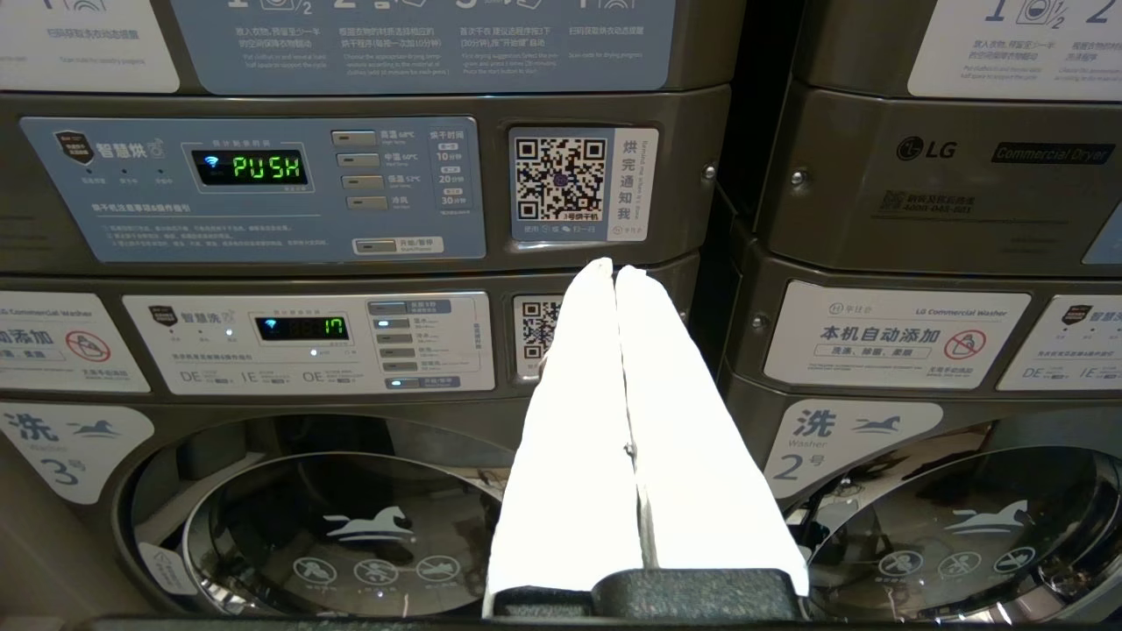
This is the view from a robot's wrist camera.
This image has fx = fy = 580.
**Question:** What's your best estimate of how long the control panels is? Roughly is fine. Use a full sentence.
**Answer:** The span of the control panels along its longest direction is 11 inches.

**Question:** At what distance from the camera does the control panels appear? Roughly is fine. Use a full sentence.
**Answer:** The control panels is at a depth of 15 inches.

